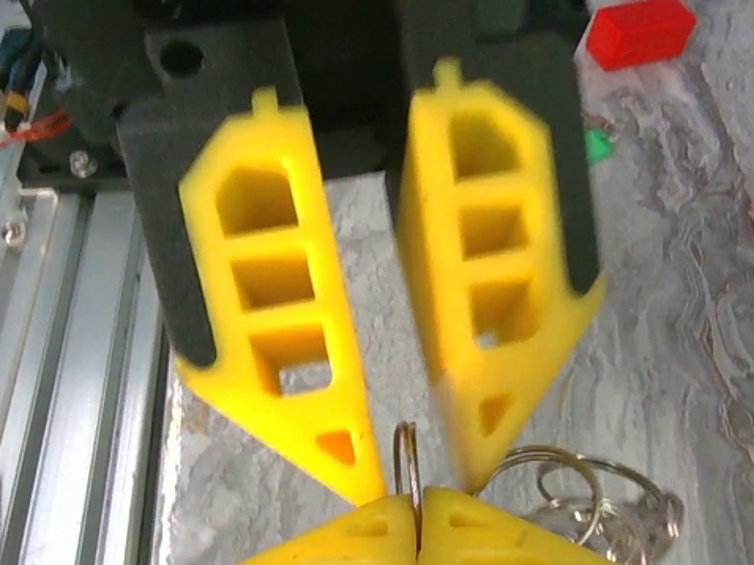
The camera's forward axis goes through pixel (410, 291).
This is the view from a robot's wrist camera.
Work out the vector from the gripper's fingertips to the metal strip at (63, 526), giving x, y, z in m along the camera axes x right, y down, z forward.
(-0.139, 0.058, 0.150)
